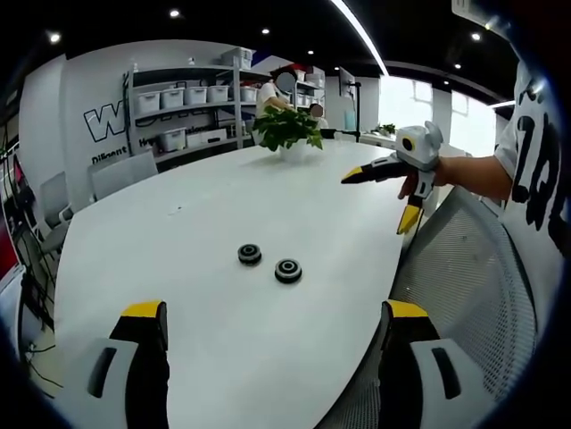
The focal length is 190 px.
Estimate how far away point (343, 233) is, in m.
0.410
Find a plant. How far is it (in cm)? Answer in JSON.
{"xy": [282, 127], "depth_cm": 84.5}
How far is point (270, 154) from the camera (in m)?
1.155
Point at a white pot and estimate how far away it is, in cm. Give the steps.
Pixel: (294, 155)
Edge pixels: (280, 151), (305, 151)
Span in pixels = 305 - 280 = 25 px
Physical span: about 13.2 cm
Distance from the camera = focal length * physical span / span in pixels = 190 * 13.2 / 25 = 100.3 cm
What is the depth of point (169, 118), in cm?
208.7
